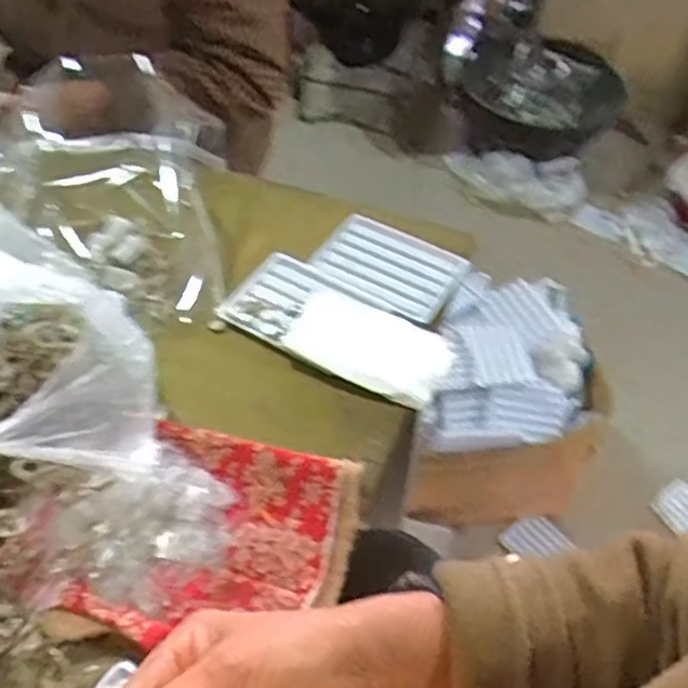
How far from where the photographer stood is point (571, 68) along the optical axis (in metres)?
1.676

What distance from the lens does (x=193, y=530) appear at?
0.499 m

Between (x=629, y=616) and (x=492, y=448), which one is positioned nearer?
(x=629, y=616)

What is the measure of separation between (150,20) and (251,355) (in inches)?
20.06

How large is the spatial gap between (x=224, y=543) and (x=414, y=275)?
11.97 inches

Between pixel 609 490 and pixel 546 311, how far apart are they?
365mm

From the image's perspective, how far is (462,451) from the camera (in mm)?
1013

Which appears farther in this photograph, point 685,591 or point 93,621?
point 93,621

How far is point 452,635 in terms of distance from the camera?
0.361m

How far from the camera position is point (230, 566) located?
1.587 ft

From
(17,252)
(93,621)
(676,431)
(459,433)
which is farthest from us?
(676,431)

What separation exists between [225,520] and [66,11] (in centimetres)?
70.0

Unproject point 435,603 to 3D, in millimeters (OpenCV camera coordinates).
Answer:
(48, 135, 373)

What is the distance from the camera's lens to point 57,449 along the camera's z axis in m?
0.476

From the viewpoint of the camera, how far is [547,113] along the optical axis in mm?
1762

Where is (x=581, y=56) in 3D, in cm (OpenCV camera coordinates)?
(54.8, -66.3, 165.4)

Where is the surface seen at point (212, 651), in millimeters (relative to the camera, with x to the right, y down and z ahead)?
(-63, 146, 341)

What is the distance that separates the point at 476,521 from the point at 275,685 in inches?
37.04

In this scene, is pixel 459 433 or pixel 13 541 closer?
pixel 13 541

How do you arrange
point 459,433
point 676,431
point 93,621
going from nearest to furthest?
point 93,621 < point 459,433 < point 676,431

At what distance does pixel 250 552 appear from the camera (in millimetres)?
490

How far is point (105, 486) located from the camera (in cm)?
50.3

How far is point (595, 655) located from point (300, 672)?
0.535ft
